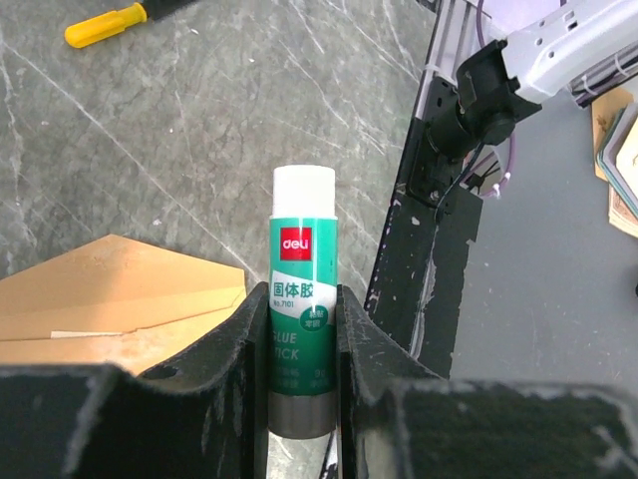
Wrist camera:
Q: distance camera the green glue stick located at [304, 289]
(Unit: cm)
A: around 11.3cm
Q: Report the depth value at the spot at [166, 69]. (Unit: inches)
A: around 17.8in
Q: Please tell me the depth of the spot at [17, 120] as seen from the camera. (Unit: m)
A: around 0.380m
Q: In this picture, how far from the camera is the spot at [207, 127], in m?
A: around 0.450m
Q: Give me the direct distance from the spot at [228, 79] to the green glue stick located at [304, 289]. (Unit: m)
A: around 0.421m
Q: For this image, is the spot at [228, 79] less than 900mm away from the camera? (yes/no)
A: yes
